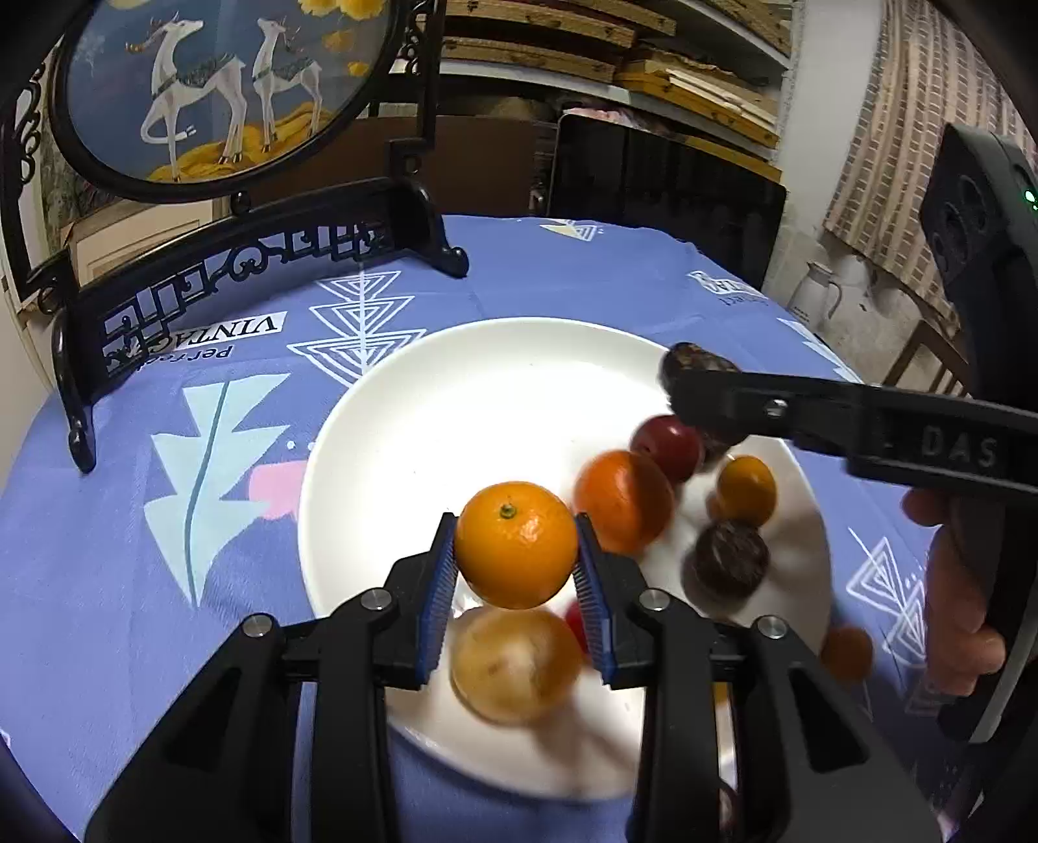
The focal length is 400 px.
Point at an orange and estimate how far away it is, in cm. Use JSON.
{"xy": [517, 534], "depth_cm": 9.7}
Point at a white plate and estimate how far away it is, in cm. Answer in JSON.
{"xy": [477, 405], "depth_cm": 22.3}
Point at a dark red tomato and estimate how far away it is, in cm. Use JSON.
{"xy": [665, 440], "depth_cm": 18.3}
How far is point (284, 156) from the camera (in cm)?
22.4
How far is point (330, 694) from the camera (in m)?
0.05
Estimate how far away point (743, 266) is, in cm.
127.2
